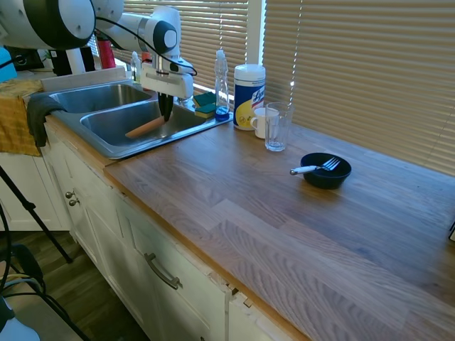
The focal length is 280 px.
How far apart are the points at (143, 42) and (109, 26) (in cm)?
18.1
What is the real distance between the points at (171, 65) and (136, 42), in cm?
12.3
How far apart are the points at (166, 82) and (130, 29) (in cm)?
19.3
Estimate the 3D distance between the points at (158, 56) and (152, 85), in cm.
11.5
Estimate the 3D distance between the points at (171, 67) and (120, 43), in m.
0.153
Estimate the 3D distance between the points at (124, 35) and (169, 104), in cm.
25.0
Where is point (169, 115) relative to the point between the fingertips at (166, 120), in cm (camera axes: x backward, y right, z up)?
0.8, 1.4, 1.6
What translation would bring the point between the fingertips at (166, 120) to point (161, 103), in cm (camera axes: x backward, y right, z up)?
3.1, -1.0, 5.3
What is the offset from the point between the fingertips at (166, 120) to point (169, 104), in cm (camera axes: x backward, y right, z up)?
3.9, 2.1, 4.8
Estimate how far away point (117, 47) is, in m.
0.805
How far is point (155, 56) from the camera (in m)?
0.861
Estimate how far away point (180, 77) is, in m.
0.863
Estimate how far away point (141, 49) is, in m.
0.781
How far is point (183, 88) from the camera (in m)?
0.876
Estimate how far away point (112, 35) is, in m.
0.753
